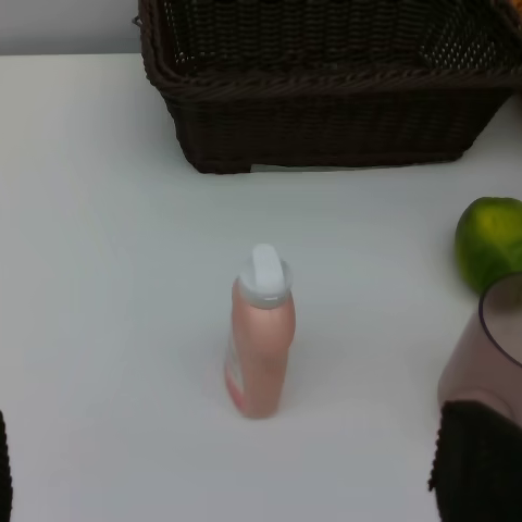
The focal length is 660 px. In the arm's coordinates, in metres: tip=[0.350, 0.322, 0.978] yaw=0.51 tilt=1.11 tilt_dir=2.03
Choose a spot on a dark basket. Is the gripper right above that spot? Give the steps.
Dark basket: at (266, 82)
Where the gripper would land: below the image
Gap right in the image ≈ 0.057 m
Gap up in the image ≈ 0.329 m
Image right, in the arm's axes = (cos(yaw), sin(yaw)) = (cos(0.51), sin(0.51)) = (0.873, 0.488)
Image up, in the arm's axes = (-sin(yaw), cos(yaw)) = (-0.488, 0.873)
Move = gap right × image right + gap up × image up = 0.057 × (0.873, 0.488) + 0.329 × (-0.488, 0.873) = (-0.111, 0.315) m
Target = tip + move = (0.350, 0.322) + (-0.111, 0.315) = (0.239, 0.637) m
Distance to move = √((-0.111)² + 0.315²) = 0.334 m
Lined up (within 0.02 m)? 0.334 ≥ 0.02, so no
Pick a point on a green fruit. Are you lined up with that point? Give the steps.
Green fruit: at (500, 233)
Where the gripper would land: below the image
Gap right in the image ≈ 0.213 m
Gap up in the image ≈ 0.239 m
Image right, in the arm's axes = (cos(yaw), sin(yaw)) = (cos(0.51), sin(0.51)) = (0.873, 0.488)
Image up, in the arm's axes = (-sin(yaw), cos(yaw)) = (-0.488, 0.873)
Move = gap right × image right + gap up × image up = 0.213 × (0.873, 0.488) + 0.239 × (-0.488, 0.873) = (0.069, 0.313) m
Target = tip + move = (0.350, 0.322) + (0.069, 0.313) = (0.419, 0.635) m
Distance to move = √(0.069² + 0.313²) = 0.321 m
Lined up (within 0.02 m)? 0.321 ≥ 0.02, so no
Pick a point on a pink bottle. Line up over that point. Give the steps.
Pink bottle: at (261, 337)
Where the gripper would land: below the image
Gap right in the image ≈ 0.044 m
Gap up in the image ≈ 0.134 m
Image right, in the arm's axes = (cos(yaw), sin(yaw)) = (cos(0.51), sin(0.51)) = (0.873, 0.488)
Image up, in the arm's axes = (-sin(yaw), cos(yaw)) = (-0.488, 0.873)
Move = gap right × image right + gap up × image up = 0.044 × (0.873, 0.488) + 0.134 × (-0.488, 0.873) = (-0.027, 0.138) m
Target = tip + move = (0.350, 0.322) + (-0.027, 0.138) = (0.323, 0.460) m
Distance to move = √((-0.027)² + 0.138²) = 0.141 m
Lined up to begin with (within 0.02 m)? 0.141 ≥ 0.02, so no
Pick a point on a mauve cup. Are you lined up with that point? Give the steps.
Mauve cup: at (496, 367)
Where the gripper would land: below the image
Gap right in the image ≈ 0.161 m
Gap up in the image ≈ 0.117 m
Image right, in the arm's axes = (cos(yaw), sin(yaw)) = (cos(0.51), sin(0.51)) = (0.873, 0.488)
Image up, in the arm's axes = (-sin(yaw), cos(yaw)) = (-0.488, 0.873)
Move = gap right × image right + gap up × image up = 0.161 × (0.873, 0.488) + 0.117 × (-0.488, 0.873) = (0.083, 0.181) m
Target = tip + move = (0.350, 0.322) + (0.083, 0.181) = (0.433, 0.503) m
Distance to move = √(0.083² + 0.181²) = 0.199 m
Lined up (within 0.02 m)? 0.199 ≥ 0.02, so no
